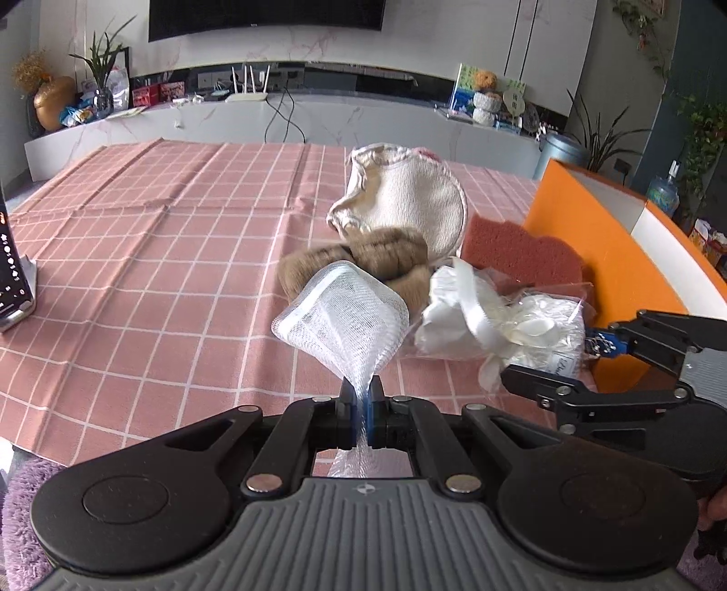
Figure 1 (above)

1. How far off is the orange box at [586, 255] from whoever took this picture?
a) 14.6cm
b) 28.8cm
b
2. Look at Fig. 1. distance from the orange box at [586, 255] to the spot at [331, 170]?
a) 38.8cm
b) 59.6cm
a
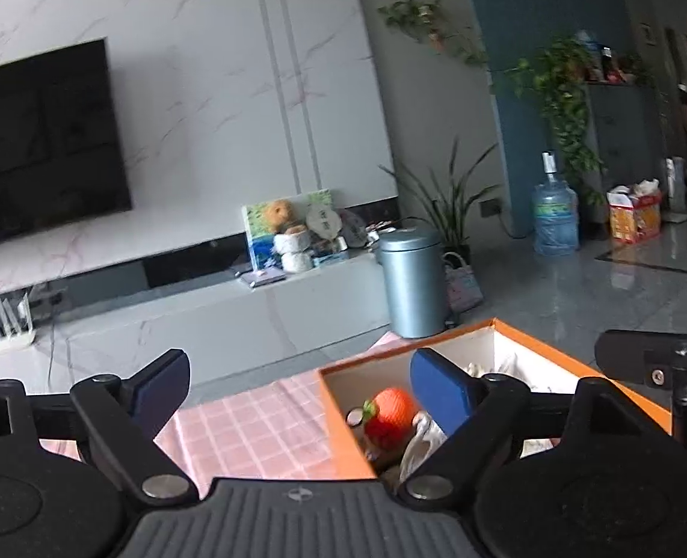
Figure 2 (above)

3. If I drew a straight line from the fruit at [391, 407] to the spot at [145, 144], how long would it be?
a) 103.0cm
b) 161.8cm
b
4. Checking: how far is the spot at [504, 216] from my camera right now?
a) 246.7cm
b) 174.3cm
a
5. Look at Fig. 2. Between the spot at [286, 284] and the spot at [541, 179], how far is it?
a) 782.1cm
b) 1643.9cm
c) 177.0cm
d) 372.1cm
c
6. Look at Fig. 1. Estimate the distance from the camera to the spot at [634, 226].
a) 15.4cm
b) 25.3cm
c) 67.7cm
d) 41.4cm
d
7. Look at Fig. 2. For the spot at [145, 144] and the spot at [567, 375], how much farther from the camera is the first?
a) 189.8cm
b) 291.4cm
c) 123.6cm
c
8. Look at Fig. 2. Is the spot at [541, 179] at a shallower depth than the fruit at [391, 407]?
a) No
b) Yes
a
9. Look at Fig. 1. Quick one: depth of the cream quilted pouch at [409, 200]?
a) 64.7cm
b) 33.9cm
b
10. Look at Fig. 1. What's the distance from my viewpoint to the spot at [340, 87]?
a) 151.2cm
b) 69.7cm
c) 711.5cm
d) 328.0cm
a
